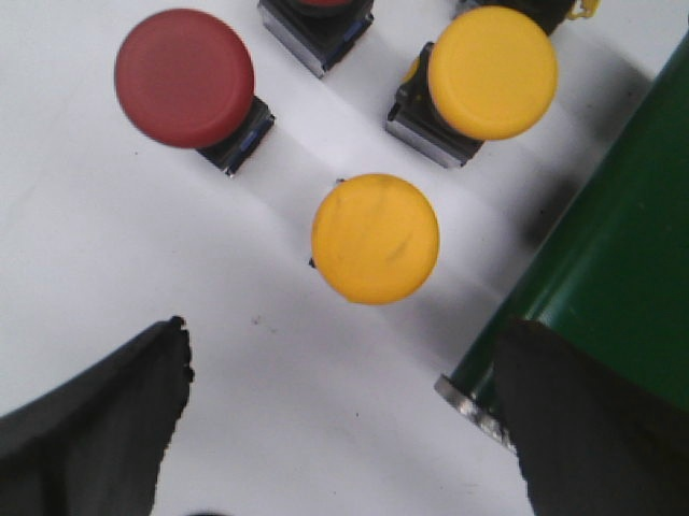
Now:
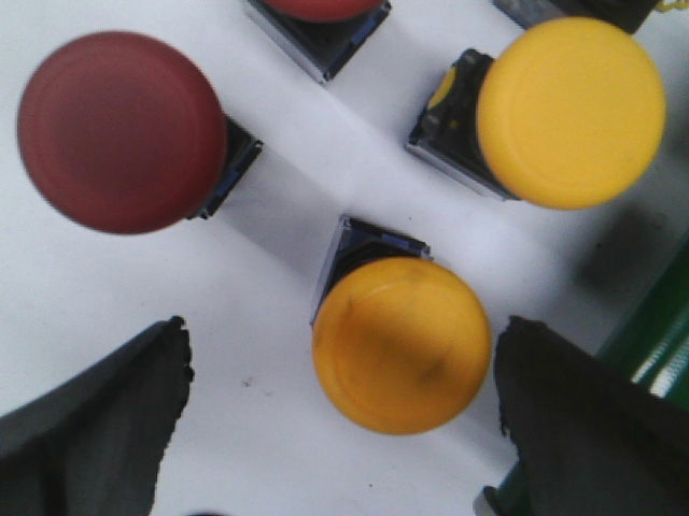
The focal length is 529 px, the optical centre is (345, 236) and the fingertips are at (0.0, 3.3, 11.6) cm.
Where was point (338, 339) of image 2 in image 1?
[330, 228]
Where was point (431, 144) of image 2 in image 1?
[402, 114]
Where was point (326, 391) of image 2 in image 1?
[321, 268]
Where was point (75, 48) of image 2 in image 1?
[157, 18]
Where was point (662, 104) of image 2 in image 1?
[554, 66]
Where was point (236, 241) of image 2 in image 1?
[251, 202]
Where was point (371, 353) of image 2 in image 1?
[353, 239]
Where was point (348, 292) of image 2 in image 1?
[337, 194]
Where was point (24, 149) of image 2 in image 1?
[119, 85]
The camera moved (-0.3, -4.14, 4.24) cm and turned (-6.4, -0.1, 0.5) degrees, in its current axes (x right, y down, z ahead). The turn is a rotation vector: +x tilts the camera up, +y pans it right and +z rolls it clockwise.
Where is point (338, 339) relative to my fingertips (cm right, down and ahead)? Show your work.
Same point in image 1: (330, 228)
Lens distortion: small
Without the rotation = (330, 228) rotated by (6.4, 0.1, -0.5) degrees = (330, 169)
Disparity in y = 169 − 339 = -170 px
Pixels from centre = 169 − 236 = -67 px
Depth = (focal length × move down − pixels from centre × move ahead) / disparity = (529 × (-4.14) − (-67) × 4.24) / (-170) = (-2190.06 − (-284.08)) / (-170) = -1905.98 / (-170) = 11.2 cm
Right of the camera = (x − centre x) × depth / focal length = (338 − 345) × 11.2 / 529 = -0.1 cm
Down from the camera = (y − centre y) × depth / focal length = (339 − 236) × 11.2 / 529 = 2.2 cm
Offset = (right, down, depth) − fingertips = (-0.1, 2.2, 11.2) − (0.0, 3.3, 11.6) = (-0.1, -1.1, -0.4) cm
Between the fingers? maybe
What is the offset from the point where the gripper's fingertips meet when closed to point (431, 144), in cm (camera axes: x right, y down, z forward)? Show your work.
Same point in image 1: (402, 114)
Lens distortion: small
Without the rotation = (402, 114) rotated by (6.4, 0.1, -0.5) degrees = (403, 49)
Disparity in y = 49 − 144 = -95 px
Pixels from centre = 49 − 236 = -187 px
Depth = (focal length × move down − pixels from centre × move ahead) / disparity = (529 × (-4.14) − (-187) × 4.24) / (-95) = (-2190.06 − (-792.88)) / (-95) = -1397.18 / (-95) = 14.7 cm
Right of the camera = (x − centre x) × depth / focal length = (431 − 345) × 14.7 / 529 = 2.4 cm
Down from the camera = (y − centre y) × depth / focal length = (144 − 236) × 14.7 / 529 = -2.6 cm
Offset = (right, down, depth) − fingertips = (2.4, -2.6, 14.7) − (0.0, 3.3, 11.6) = (2.4, -5.9, 3.1) cm
Between the fingers? no
